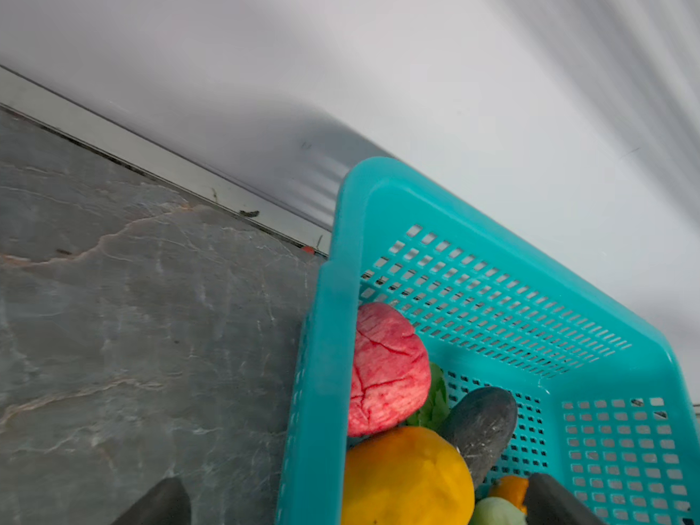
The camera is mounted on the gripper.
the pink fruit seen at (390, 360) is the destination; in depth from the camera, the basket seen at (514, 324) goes closer
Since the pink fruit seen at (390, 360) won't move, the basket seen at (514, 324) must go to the left in the image to meet it.
